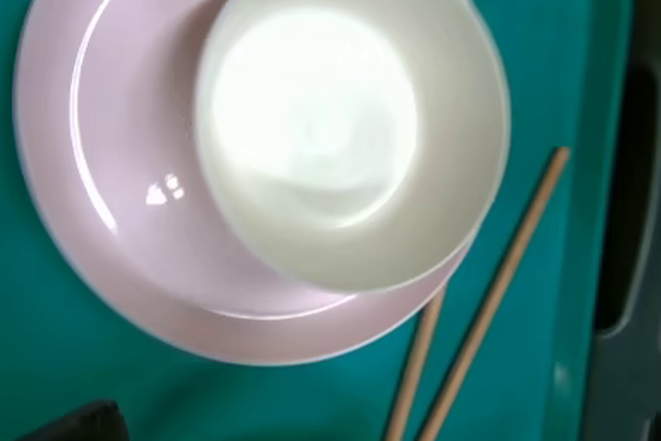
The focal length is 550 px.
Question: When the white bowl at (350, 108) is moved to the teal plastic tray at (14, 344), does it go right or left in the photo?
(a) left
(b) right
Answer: (a)

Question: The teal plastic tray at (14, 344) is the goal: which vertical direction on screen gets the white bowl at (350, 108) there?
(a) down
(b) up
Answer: (a)

